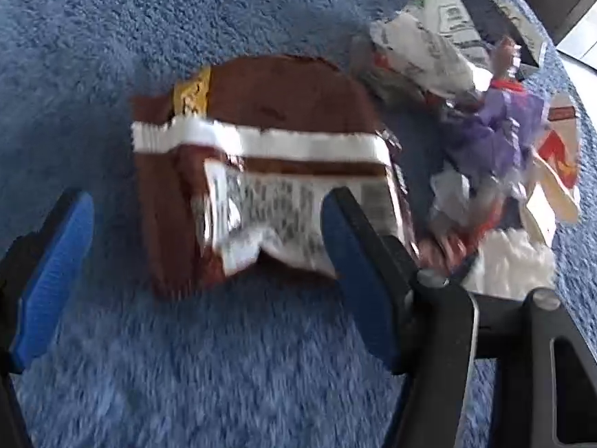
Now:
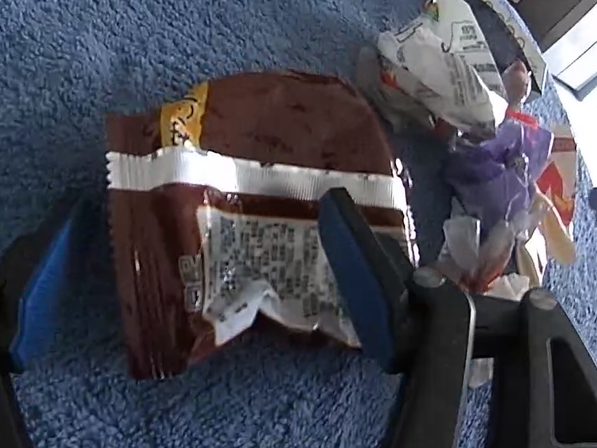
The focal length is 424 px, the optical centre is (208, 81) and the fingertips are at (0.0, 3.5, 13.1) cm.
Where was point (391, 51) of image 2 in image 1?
[377, 36]
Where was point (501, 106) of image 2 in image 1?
[484, 75]
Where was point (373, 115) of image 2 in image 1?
[360, 88]
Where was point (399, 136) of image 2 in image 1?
[393, 111]
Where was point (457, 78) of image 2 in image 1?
[435, 52]
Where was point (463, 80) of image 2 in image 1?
[441, 53]
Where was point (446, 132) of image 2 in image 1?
[436, 104]
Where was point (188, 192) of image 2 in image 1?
[197, 150]
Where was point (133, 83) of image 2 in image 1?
[152, 76]
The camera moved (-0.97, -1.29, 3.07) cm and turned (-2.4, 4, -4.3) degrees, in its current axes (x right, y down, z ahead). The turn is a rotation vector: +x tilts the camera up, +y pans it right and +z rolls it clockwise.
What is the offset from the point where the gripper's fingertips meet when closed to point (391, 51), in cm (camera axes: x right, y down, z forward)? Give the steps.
In image 1: (377, 36)
Lens distortion: significant, but it mostly cancels in the depth
Corrected for the turn = (377, 36) rotated by (2.4, -4, 4.3) degrees = (348, 31)
Parallax in x = 348 - 391 = -43 px
Pixels from centre = 348 - 208 = 140 px
Depth = (focal length × move right - pixels from centre × move ahead) / parallax = (424 × (-0.97) - 140 × 3.07) / (-43) = (-411.28 - 429.8) / (-43) = -841.08 / (-43) = 19.6 cm
Right of the camera ≈ 9.1 cm
Down from the camera ≈ -1.5 cm
Offset = (right, down, depth) - fingertips = (9.1, -1.5, 19.6) - (0.0, 3.5, 13.1) = (9.1, -5.0, 6.5) cm
If I closed now, would that point be between the fingertips? no
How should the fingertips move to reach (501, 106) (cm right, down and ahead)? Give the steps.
In image 1: (484, 75)
Lens distortion: too large to triangulate
Depth ≈ 17.1 cm
Right of the camera ≈ 14.4 cm
Down from the camera ≈ 1.2 cm
Offset = (right, down, depth) - fingertips = (14.4, 1.2, 17.1) - (0.0, 3.5, 13.1) = (14.4, -2.3, 4.0) cm
If I closed now, would that point be between the fingertips? no
